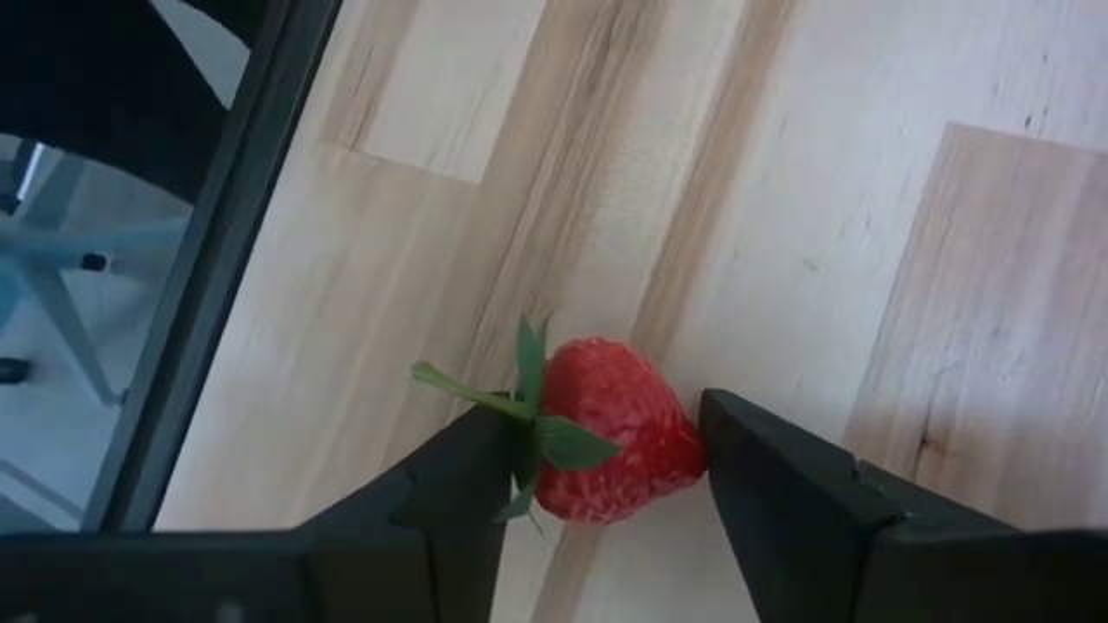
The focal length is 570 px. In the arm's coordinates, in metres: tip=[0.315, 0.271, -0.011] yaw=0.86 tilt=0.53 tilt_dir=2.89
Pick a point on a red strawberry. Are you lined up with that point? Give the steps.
Red strawberry: at (610, 431)
Going straight down, the gripper lands at: (612, 410)
Offset right in the image ≈ 0.001 m
Offset up in the image ≈ -0.003 m
Image right, in the arm's axes = (cos(yaw), sin(yaw)) = (cos(0.86), sin(0.86)) = (0.652, 0.758)
Image up, in the arm's axes = (-sin(yaw), cos(yaw)) = (-0.758, 0.652)
Move = offset right × image right + offset up × image up = 0.001 × (0.652, 0.758) + (-0.003) × (-0.758, 0.652) = (0.003, -0.001) m
Goal = tip + move = (0.315, 0.271) + (0.003, -0.001) = (0.318, 0.270) m
Distance to move = √(0.003² + (-0.001)²) = 0.003 m
Lined up (within 0.02 m)? 0.003 < 0.02, so yes
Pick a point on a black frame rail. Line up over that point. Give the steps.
Black frame rail: at (219, 260)
Going straight down, the gripper lands at: (612, 410)
Offset right in the image ≈ -0.096 m
Offset up in the image ≈ 0.033 m
Image right, in the arm's axes = (cos(yaw), sin(yaw)) = (cos(0.86), sin(0.86)) = (0.652, 0.758)
Image up, in the arm's axes = (-sin(yaw), cos(yaw)) = (-0.758, 0.652)
Move = offset right × image right + offset up × image up = -0.096 × (0.652, 0.758) + 0.033 × (-0.758, 0.652) = (-0.088, -0.051) m
Goal = tip + move = (0.315, 0.271) + (-0.088, -0.051) = (0.227, 0.220) m
Distance to move = √((-0.088)² + (-0.051)²) = 0.102 m
Lined up already (within 0.02 m)? 0.102 ≥ 0.02, so no
